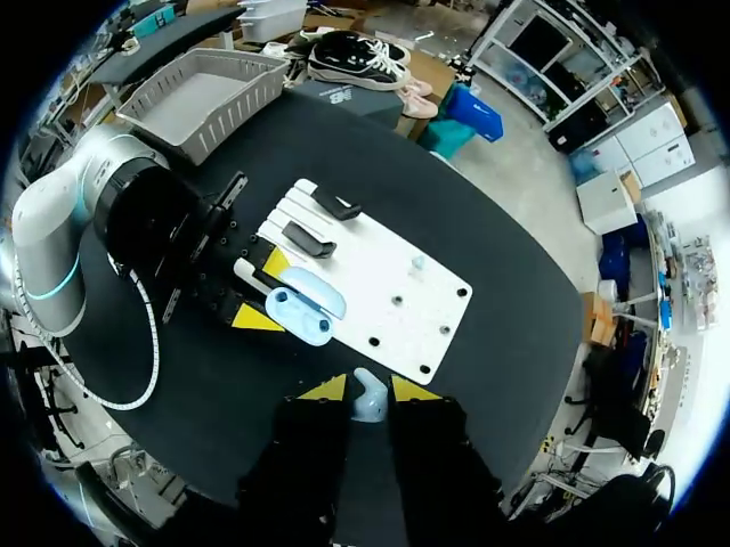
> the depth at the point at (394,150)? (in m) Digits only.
0.355
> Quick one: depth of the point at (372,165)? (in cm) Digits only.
34.1
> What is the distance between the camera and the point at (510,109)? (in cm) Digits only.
169.4
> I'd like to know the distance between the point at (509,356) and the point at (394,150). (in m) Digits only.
0.398
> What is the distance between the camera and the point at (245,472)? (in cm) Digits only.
23.5
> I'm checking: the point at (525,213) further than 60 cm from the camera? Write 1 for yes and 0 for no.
1
